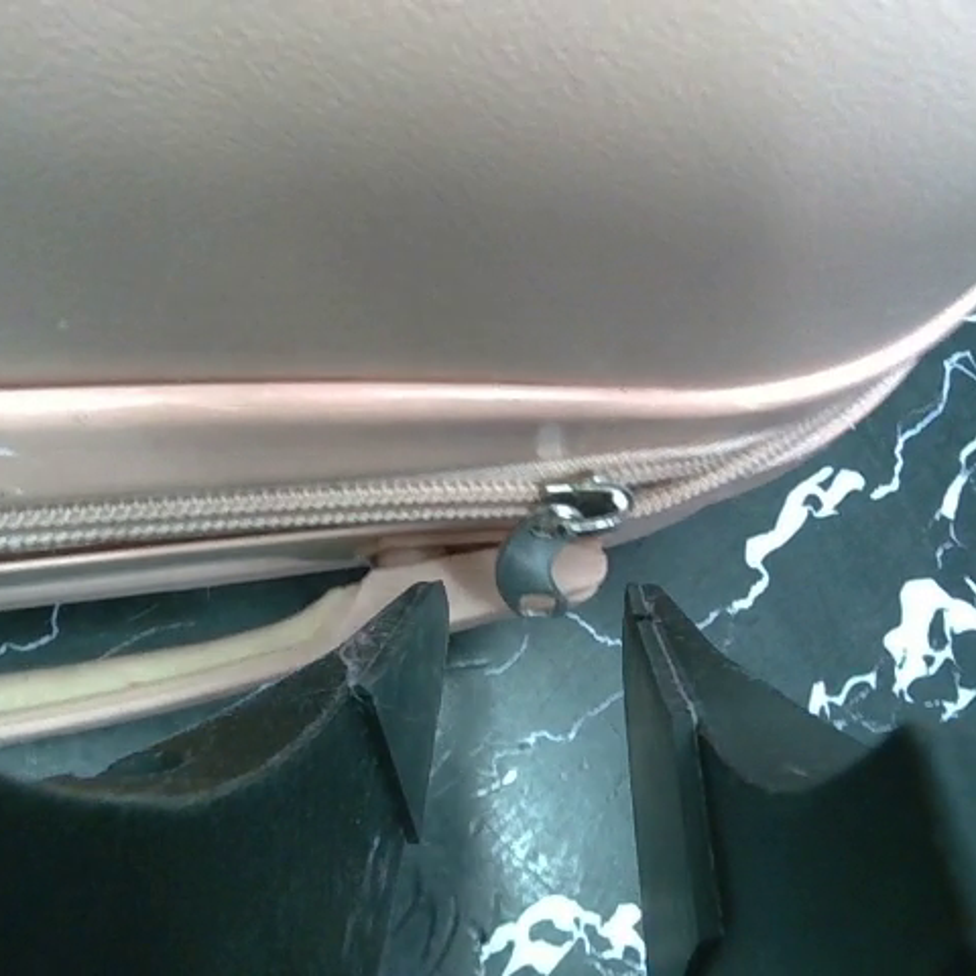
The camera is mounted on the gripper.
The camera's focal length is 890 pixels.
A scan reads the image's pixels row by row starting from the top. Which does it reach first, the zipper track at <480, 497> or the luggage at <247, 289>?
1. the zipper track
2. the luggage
2.
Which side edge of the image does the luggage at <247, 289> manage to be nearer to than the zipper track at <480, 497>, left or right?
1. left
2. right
1.
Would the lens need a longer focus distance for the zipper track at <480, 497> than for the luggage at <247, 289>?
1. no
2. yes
2.
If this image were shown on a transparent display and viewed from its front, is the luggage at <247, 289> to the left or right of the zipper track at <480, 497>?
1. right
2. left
2.
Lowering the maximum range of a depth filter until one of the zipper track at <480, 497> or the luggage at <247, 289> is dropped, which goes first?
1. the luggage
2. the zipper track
2.
